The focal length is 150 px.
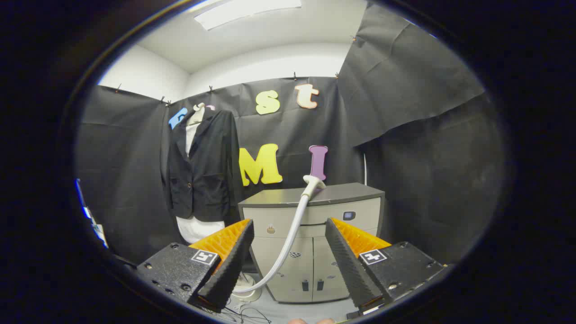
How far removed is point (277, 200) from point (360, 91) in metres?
0.82

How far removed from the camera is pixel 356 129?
85.6cm

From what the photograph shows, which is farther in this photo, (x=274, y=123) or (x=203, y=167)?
(x=274, y=123)

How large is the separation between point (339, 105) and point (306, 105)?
263 millimetres

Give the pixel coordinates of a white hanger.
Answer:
[198, 110]

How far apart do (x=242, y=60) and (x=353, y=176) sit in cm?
221.3

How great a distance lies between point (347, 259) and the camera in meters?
0.08

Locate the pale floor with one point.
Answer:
(279, 312)

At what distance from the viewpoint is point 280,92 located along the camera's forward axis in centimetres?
107.6

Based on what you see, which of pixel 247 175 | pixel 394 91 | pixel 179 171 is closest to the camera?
pixel 394 91

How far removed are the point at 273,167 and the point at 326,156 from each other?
402mm

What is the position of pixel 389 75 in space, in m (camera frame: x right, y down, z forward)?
(0.420, -0.439, 0.390)

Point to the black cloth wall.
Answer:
[414,112]

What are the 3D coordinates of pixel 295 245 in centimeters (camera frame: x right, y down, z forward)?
(1.4, 35.6, 47.2)

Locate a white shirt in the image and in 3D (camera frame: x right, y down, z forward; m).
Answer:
[201,228], at (-0.420, 0.345, 0.505)

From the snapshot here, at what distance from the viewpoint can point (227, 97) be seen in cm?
110.4

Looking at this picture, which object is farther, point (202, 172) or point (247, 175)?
point (247, 175)

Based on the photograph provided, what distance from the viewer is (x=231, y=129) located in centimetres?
64.7

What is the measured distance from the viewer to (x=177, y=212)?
1.701ft

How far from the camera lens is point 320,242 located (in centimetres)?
46.4

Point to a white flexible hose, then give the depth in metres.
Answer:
[288,243], 0.372 metres

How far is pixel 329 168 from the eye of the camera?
3.494 ft

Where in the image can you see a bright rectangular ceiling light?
[247, 11]
